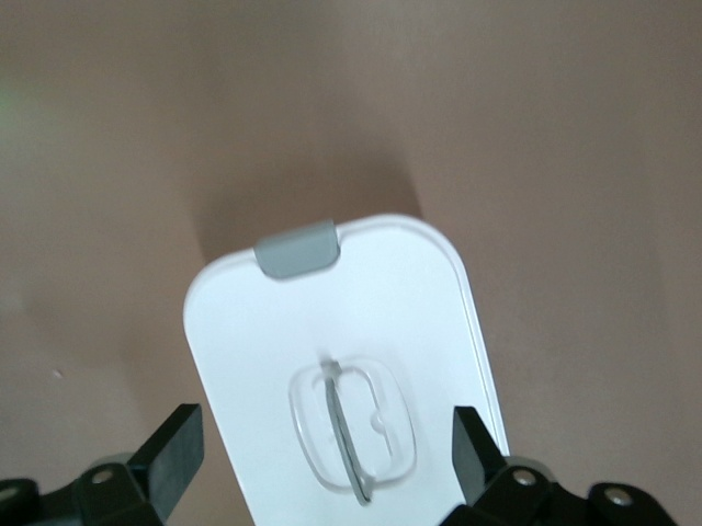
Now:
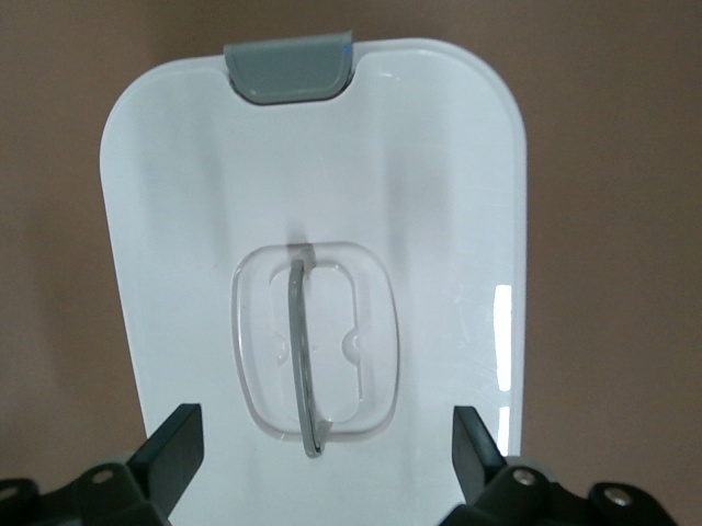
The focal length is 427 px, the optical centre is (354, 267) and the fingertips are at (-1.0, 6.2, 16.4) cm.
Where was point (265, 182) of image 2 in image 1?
[296, 326]
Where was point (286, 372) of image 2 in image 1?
[336, 446]
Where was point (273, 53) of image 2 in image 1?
[285, 248]
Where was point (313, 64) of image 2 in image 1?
[312, 250]
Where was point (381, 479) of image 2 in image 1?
[418, 511]
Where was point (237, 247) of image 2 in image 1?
[285, 370]
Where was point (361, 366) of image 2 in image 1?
[387, 434]
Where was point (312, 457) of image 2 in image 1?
[365, 505]
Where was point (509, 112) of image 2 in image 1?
[449, 255]
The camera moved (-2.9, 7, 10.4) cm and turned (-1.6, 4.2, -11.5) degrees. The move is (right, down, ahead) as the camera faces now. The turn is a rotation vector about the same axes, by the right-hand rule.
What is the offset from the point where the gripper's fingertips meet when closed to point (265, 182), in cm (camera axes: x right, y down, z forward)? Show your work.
In image 1: (296, 326)
Lens distortion: small
With the camera's turn undone = (296, 326) rotated by (1.6, -4.2, 11.5) degrees = (255, 299)
Disparity in y = 299 - 182 = 117 px
Pixels from centre = 299 - 267 = 32 px
Depth = (focal length · move down - pixels from centre · move ahead) / disparity = (427 · 7 - 32 · 10.4) / 117 = (2989 - 332.8) / 117 = 2656.2 / 117 = 22.7 cm
Right of the camera = (x - centre x) · depth / focal length = (265 - 354) · 22.7 / 427 = -4.7 cm
Down from the camera = (y - centre y) · depth / focal length = (182 - 267) · 22.7 / 427 = -4.5 cm
From the fingertips = (right, down, depth) - fingertips = (-4.7, -4.5, 22.7) - (-1.0, 6.2, 16.4) = (-3.7, -10.7, 6.3) cm
If I closed now, would that point be between the fingertips? no
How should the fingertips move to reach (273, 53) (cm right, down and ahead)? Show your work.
In image 1: (285, 248)
Lens distortion: small
With the camera's turn undone = (285, 248) rotated by (1.6, -4.2, 11.5) degrees = (259, 219)
Disparity in y = 219 - 53 = 166 px
Pixels from centre = 219 - 267 = -48 px
Depth = (focal length · move down - pixels from centre · move ahead) / disparity = (427 · 7 - (-48) · 10.4) / 166 = (2989 - (-499.2)) / 166 = 3488.2 / 166 = 21.0 cm
Right of the camera ≈ -4.0 cm
Down from the camera ≈ -10.7 cm
From the fingertips = (right, down, depth) - fingertips = (-4.0, -10.7, 21.0) - (-1.0, 6.2, 16.4) = (-3.0, -16.9, 4.6) cm
If I closed now, would that point be between the fingertips? no
